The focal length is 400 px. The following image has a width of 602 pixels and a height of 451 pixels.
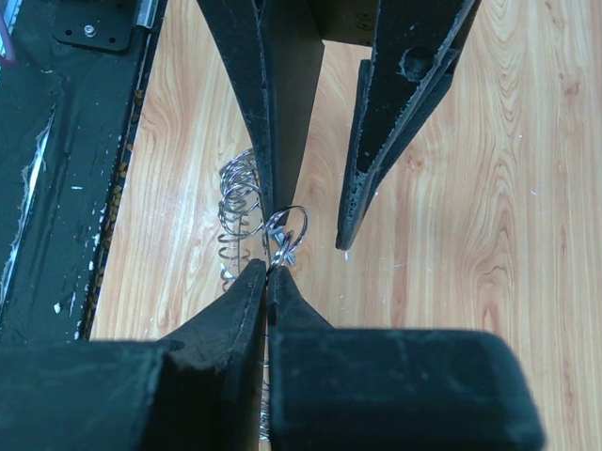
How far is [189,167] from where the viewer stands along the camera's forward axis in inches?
14.70

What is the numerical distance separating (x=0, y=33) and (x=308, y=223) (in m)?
0.339

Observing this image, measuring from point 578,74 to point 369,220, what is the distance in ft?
1.063

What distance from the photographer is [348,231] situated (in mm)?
148

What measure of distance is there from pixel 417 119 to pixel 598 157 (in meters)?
0.421

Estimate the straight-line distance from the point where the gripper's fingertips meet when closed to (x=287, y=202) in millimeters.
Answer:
29

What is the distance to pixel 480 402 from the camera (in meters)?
0.031

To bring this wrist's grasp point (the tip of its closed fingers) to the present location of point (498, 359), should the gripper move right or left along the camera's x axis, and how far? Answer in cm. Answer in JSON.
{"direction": "right", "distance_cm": 2.8}

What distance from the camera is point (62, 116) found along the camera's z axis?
1.178 ft

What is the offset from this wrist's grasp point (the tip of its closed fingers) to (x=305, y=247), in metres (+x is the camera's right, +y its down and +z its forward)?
(0.016, 0.003, 0.228)

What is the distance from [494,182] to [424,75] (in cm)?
36.9

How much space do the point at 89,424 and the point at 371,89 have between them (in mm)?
100

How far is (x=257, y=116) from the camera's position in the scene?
0.127 meters

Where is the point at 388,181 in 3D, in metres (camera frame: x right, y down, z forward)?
(0.087, -0.044, 0.407)

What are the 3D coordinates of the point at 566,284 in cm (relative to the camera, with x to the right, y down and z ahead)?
(27.0, 6.0, 41.9)

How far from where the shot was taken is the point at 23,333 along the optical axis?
1.042ft

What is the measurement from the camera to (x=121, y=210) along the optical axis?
0.354 m

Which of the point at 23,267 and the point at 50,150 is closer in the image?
the point at 23,267

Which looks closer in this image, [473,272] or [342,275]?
[342,275]

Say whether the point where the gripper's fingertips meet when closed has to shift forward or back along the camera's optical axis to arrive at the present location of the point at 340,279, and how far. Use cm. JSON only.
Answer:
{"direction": "forward", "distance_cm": 22.7}

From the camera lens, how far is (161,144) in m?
0.373

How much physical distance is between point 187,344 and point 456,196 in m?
0.390

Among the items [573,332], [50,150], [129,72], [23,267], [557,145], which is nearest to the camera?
[23,267]

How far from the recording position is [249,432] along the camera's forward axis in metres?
0.082

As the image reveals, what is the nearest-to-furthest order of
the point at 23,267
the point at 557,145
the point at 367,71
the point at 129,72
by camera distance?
the point at 367,71 → the point at 23,267 → the point at 129,72 → the point at 557,145

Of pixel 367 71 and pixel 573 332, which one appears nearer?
pixel 367 71

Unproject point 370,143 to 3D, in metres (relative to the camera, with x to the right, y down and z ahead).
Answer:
(0.020, -0.024, 0.121)
